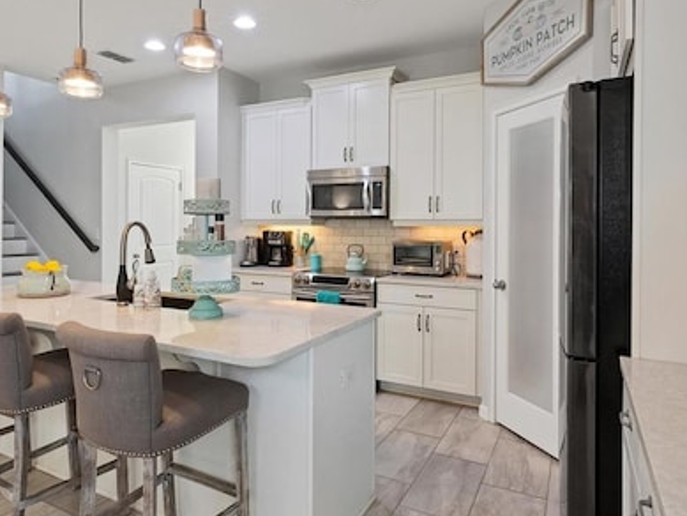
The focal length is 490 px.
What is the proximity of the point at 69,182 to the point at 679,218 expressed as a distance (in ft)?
18.3

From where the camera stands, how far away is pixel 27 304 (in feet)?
7.78

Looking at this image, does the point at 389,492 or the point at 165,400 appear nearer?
the point at 165,400

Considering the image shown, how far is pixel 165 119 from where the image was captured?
4.73 metres

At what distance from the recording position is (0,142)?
4.27 metres

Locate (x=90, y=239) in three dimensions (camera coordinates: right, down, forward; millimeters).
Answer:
(-2780, -215, 5167)

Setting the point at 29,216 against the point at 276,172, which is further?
the point at 29,216

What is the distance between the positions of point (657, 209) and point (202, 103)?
158 inches

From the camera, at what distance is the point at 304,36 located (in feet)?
12.3

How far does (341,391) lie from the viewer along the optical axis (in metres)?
2.10

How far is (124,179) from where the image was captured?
16.9ft

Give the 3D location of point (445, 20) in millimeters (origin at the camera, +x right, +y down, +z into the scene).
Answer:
(743, -1753, 3495)

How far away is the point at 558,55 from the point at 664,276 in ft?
5.45

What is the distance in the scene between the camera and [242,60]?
4301 millimetres

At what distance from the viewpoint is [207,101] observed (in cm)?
449

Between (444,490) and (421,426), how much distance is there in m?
0.81

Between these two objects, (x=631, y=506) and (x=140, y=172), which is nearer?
(x=631, y=506)

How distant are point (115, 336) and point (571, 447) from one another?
5.13 ft

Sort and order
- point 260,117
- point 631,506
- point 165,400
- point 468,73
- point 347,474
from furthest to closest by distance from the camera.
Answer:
1. point 260,117
2. point 468,73
3. point 347,474
4. point 165,400
5. point 631,506

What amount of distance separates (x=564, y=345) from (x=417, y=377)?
211 centimetres

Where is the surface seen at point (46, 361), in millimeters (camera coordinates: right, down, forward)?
(-1321, 452, 2124)

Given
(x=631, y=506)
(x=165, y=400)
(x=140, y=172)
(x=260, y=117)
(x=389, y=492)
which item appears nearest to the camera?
(x=631, y=506)

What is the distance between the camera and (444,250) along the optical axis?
4148 millimetres
